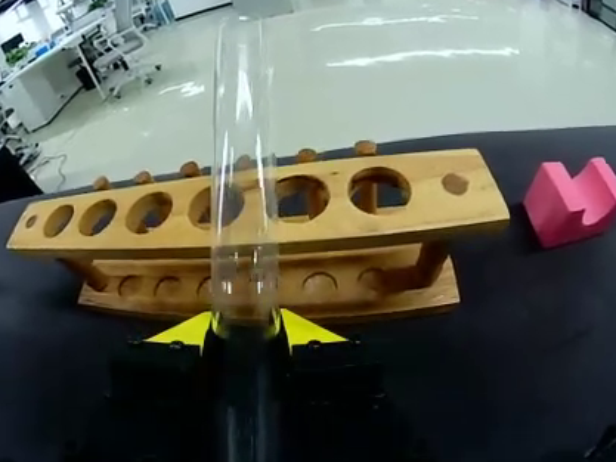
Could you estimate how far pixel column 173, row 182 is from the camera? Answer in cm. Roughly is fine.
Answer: 12
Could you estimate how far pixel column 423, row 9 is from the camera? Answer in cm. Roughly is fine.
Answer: 266
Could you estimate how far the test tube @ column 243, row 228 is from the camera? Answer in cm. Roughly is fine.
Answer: 9
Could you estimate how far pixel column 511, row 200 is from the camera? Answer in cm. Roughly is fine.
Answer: 19
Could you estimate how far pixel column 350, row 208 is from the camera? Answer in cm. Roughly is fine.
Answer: 10
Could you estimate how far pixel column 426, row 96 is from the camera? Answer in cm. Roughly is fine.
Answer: 170
